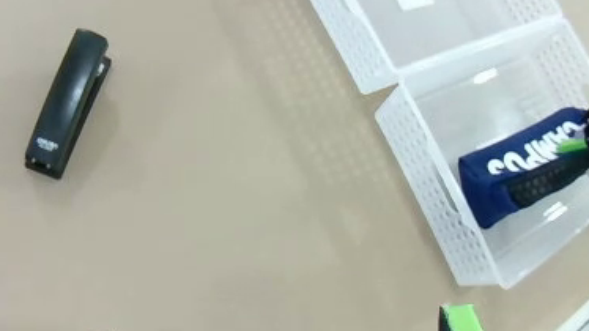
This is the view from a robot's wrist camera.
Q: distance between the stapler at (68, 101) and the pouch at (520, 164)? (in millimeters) Just about 409 millimeters.
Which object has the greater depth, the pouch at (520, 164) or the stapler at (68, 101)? I'd go with the pouch.
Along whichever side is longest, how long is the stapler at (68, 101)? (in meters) It's about 0.120 meters long.
